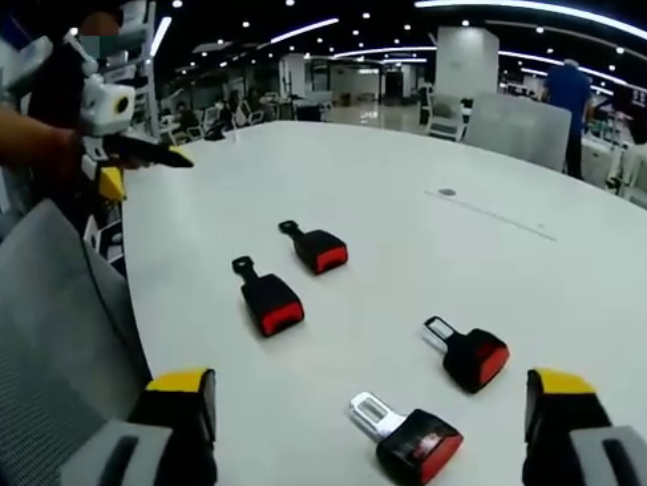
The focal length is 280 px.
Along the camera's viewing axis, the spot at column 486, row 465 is 5 in out.
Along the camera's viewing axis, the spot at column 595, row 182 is 67 in out.
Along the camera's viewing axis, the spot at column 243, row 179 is 28 in out.
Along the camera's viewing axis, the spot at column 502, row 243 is 15 in out.
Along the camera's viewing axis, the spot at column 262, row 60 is 232 in out.
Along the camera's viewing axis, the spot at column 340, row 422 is 7 in out.
